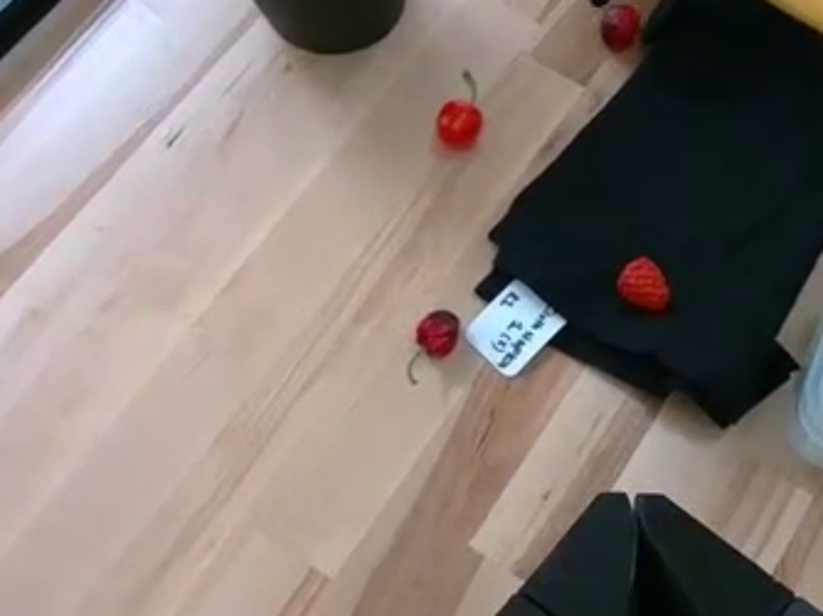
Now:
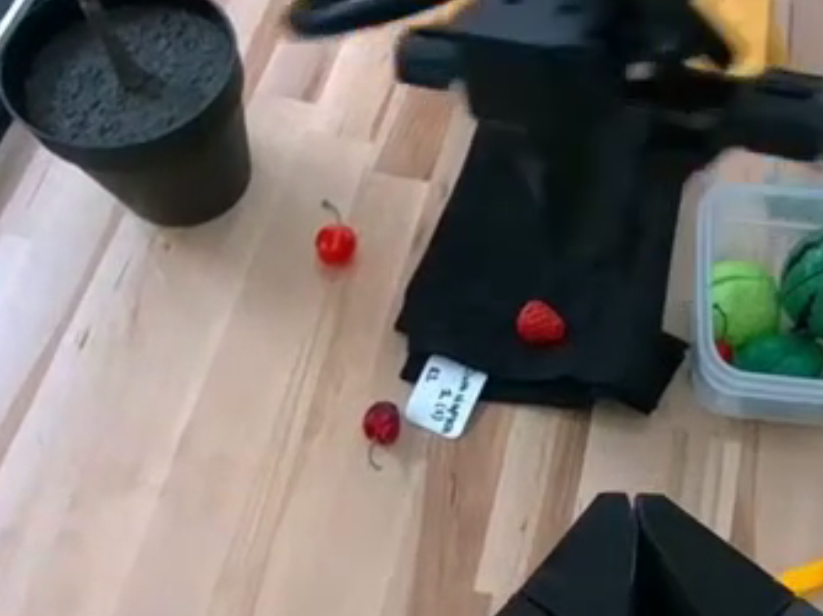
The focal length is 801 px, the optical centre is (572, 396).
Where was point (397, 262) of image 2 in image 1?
[518, 164]
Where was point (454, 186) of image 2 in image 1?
[608, 100]
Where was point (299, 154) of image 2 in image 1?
[458, 11]
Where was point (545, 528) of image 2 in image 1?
[567, 506]
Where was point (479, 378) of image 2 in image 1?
[556, 321]
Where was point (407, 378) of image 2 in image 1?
[482, 294]
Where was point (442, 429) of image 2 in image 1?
[498, 362]
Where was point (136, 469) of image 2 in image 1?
[179, 291]
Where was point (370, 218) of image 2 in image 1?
[507, 106]
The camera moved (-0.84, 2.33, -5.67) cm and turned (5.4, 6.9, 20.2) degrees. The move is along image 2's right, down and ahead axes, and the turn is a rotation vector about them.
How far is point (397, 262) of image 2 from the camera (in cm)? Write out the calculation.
Match in image 1: (518, 164)
Lens distortion: small
With the camera's turn undone = (518, 164) rotated by (-5.4, -6.9, -20.2) degrees = (360, 288)
Shift in x = 360 - 397 = -37 px
Pixels from centre = 360 - 572 = -212 px
Depth = (focal length × move right - pixels from centre × move ahead) / shift = (801 × (-0.84) - (-212) × (-5.67)) / (-37) = (-672.84 - 1202.04) / (-37) = -1874.88 / (-37) = 50.7 cm
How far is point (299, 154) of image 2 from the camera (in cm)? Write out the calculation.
Match in image 1: (458, 11)
Lens distortion: small
With the camera's turn undone = (458, 11) rotated by (-5.4, -6.9, -20.2) degrees = (251, 166)
Shift in x = 251 - 299 = -48 px
Pixels from centre = 251 - 572 = -321 px
Depth = (focal length × move right - pixels from centre × move ahead) / shift = (801 × (-0.84) - (-321) × (-5.67)) / (-48) = (-672.84 - 1820.07) / (-48) = -2492.91 / (-48) = 51.9 cm
